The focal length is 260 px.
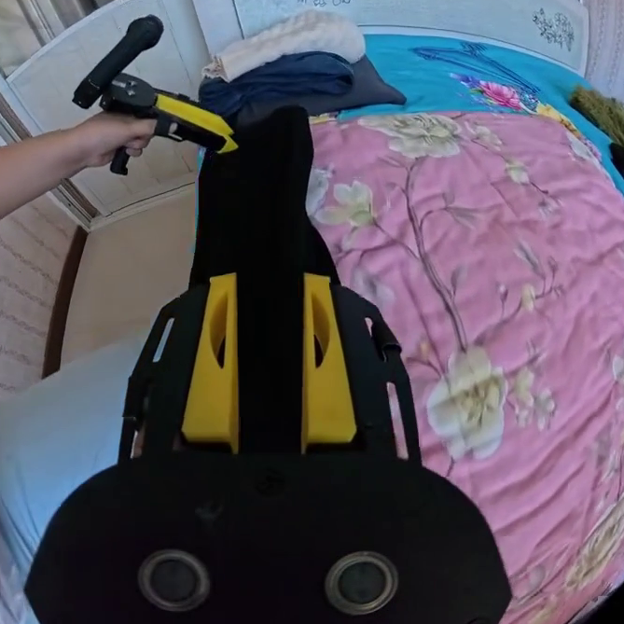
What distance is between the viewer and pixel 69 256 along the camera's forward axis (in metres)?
0.90

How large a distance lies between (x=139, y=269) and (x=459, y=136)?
1.20 metres

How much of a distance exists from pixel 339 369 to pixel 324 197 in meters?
0.30

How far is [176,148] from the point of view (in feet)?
2.88

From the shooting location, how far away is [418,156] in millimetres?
347

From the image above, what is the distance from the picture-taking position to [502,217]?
297mm

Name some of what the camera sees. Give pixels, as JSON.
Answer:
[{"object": "pants", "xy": [260, 221]}]

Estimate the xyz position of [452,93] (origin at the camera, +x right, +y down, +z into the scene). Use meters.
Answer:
(0.361, -0.492, 0.438)

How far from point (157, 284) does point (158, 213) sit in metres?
0.41

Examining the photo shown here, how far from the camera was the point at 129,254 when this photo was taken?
1.00m

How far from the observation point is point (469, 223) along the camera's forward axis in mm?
295

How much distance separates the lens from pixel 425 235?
29.1 cm

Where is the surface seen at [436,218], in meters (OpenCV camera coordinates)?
(0.159, -0.111, 0.298)

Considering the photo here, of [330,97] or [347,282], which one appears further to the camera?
[330,97]

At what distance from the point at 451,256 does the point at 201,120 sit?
33.2 centimetres

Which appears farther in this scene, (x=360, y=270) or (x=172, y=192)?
(x=172, y=192)

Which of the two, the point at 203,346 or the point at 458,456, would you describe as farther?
the point at 458,456

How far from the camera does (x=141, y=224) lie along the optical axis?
1058 millimetres
